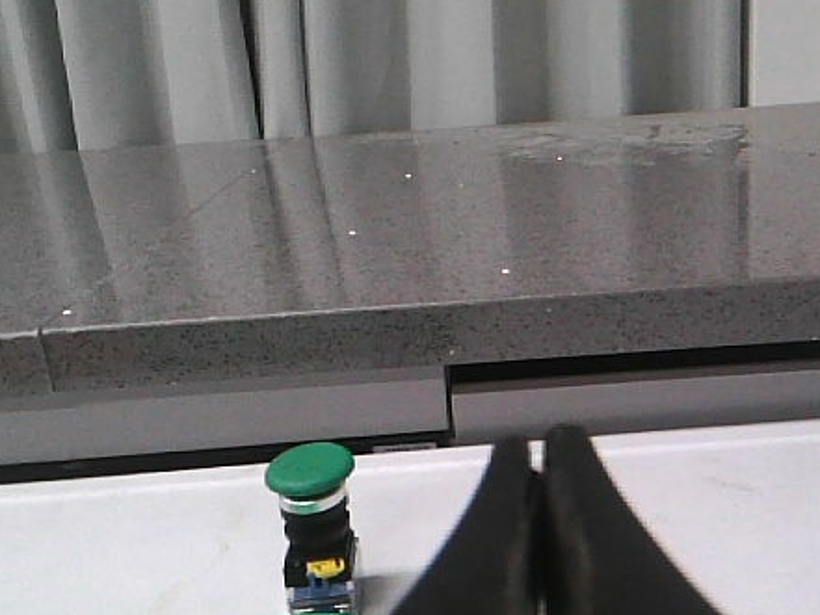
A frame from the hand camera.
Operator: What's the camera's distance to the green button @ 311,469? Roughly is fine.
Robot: about 16 in
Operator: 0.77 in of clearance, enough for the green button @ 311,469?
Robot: no
